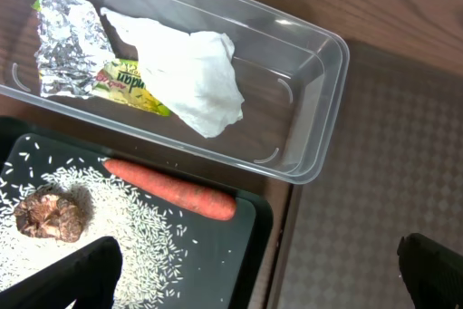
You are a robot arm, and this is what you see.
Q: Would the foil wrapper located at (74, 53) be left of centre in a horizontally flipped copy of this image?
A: no
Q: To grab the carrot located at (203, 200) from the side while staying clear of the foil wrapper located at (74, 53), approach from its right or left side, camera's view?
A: right
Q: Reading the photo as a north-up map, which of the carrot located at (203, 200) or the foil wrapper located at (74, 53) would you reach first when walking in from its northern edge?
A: the foil wrapper
